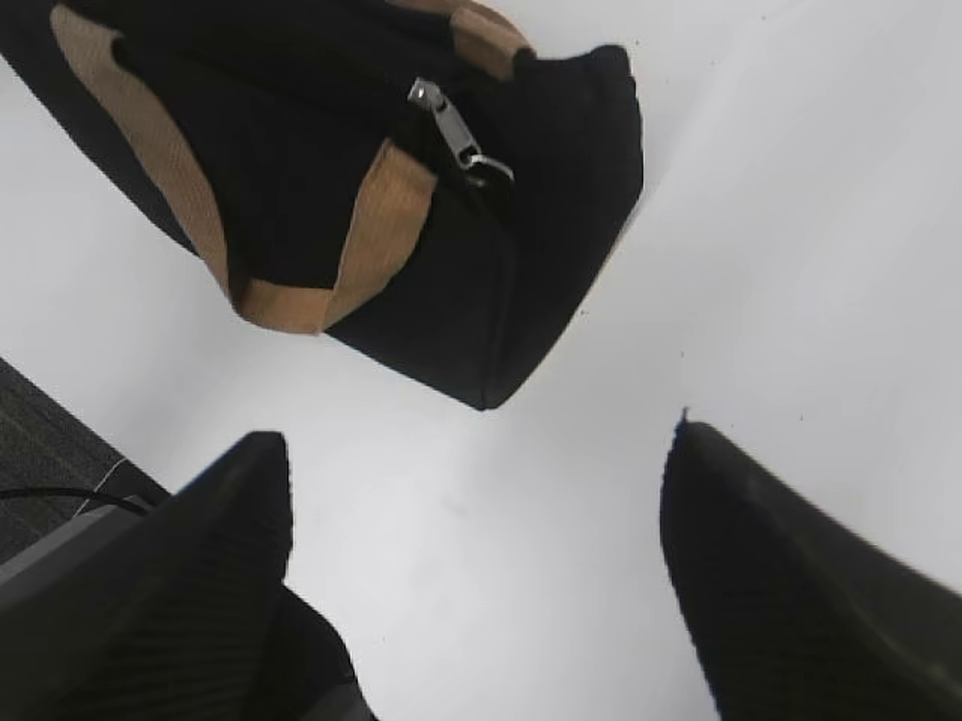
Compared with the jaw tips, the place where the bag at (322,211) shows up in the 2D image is higher.
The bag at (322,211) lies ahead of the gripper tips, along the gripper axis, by 21.2 cm.
